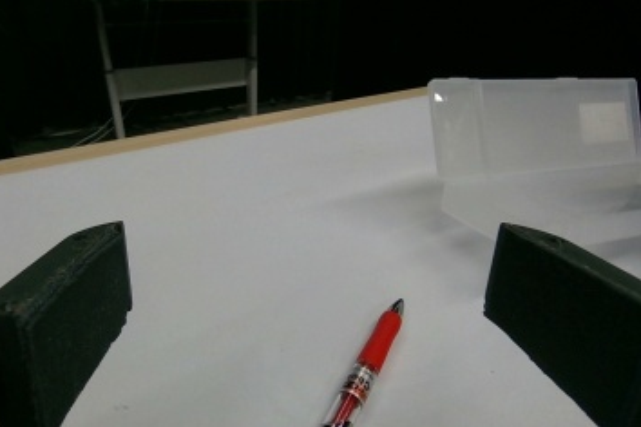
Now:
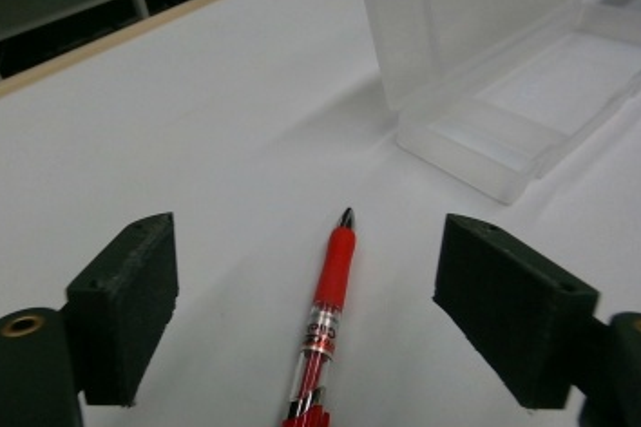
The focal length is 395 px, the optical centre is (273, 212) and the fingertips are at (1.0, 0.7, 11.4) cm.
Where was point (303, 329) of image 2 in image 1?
[344, 378]
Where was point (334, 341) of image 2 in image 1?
[367, 393]
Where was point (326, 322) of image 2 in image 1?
[365, 377]
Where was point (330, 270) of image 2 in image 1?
[375, 339]
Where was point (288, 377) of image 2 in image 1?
[325, 409]
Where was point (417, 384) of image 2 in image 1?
out of view
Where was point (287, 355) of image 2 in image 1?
[325, 394]
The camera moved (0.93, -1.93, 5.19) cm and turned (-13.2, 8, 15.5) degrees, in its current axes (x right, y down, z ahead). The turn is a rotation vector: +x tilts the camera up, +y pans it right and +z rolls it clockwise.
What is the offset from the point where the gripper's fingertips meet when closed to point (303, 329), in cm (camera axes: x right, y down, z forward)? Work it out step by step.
Match in image 1: (344, 378)
Lens distortion: small
Without the rotation = (344, 378) rotated by (13.2, -8, -15.5) degrees = (313, 262)
Parallax in y = 262 − 329 = -67 px
Pixels from centre = 262 − 212 = 50 px
Depth = (focal length × move down − pixels from centre × move ahead) ÷ parallax = (395 × (-1.93) − 50 × 5.19) ÷ (-67) = (-762.35 − 259.5) ÷ (-67) = -1021.85 ÷ (-67) = 15.3 cm
Right of the camera = (x − centre x) × depth ÷ focal length = (303 − 273) × 15.3 ÷ 395 = 1.2 cm
Down from the camera = (y − centre y) × depth ÷ focal length = (329 − 212) × 15.3 ÷ 395 = 4.5 cm
From the fingertips = (right, down, depth) − fingertips = (1.2, 4.5, 15.3) − (1.0, 0.7, 11.4) = (0.2, 3.8, 3.9) cm
Is that point where the fingertips would close? no
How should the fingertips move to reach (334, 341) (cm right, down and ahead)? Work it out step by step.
Match in image 1: (367, 393)
Lens distortion: small
Without the rotation = (367, 393) rotated by (13.2, -8, -15.5) degrees = (335, 268)
Parallax in y = 268 − 341 = -73 px
Pixels from centre = 268 − 212 = 56 px
Depth = (focal length × move down − pixels from centre × move ahead) ÷ parallax = (395 × (-1.93) − 56 × 5.19) ÷ (-73) = (-762.35 − 290.64) ÷ (-73) = -1052.99 ÷ (-73) = 14.4 cm
Right of the camera = (x − centre x) × depth ÷ focal length = (334 − 273) × 14.4 ÷ 395 = 2.2 cm
Down from the camera = (y − centre y) × depth ÷ focal length = (341 − 212) × 14.4 ÷ 395 = 4.7 cm
From the fingertips = (right, down, depth) − fingertips = (2.2, 4.7, 14.4) − (1.0, 0.7, 11.4) = (1.2, 4.0, 3.0) cm
Is that point where the fingertips would close? no
